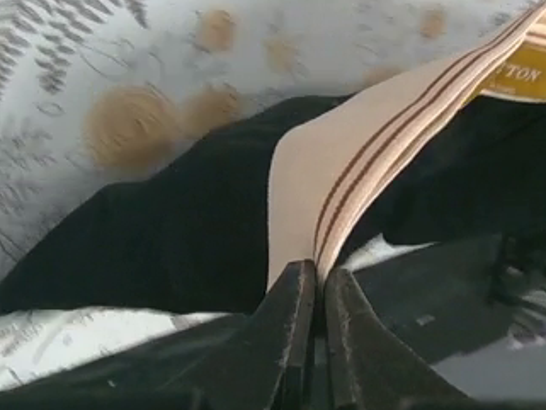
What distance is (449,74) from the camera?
0.603 ft

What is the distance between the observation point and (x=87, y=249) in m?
0.28

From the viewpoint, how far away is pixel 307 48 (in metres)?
0.33

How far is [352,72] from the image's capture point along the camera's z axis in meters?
0.35

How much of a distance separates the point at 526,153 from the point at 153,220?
15.3 cm

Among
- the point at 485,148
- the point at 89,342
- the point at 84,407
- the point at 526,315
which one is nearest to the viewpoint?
the point at 84,407

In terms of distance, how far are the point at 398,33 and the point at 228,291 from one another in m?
0.17

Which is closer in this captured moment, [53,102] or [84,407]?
[84,407]

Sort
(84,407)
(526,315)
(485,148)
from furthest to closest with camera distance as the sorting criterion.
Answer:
(526,315) → (485,148) → (84,407)

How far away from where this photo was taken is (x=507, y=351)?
60.1 centimetres

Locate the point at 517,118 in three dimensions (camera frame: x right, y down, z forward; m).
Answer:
(0.096, -0.034, 0.255)

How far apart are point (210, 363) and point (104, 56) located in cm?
20.4

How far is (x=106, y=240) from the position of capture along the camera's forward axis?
27.9 cm

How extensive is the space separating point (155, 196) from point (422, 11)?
7.23 inches

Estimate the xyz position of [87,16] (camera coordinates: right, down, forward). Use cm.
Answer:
(-7.0, -7.2, 25.9)

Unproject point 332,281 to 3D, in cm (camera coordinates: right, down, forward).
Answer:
(1.2, 1.5, 12.9)

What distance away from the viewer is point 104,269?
0.28 meters

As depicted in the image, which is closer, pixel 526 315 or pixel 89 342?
pixel 89 342

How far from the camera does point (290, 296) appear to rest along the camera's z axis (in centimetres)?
12.1

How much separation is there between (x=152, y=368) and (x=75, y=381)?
41 millimetres

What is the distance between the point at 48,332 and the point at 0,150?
0.09 metres

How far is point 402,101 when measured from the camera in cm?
17.7
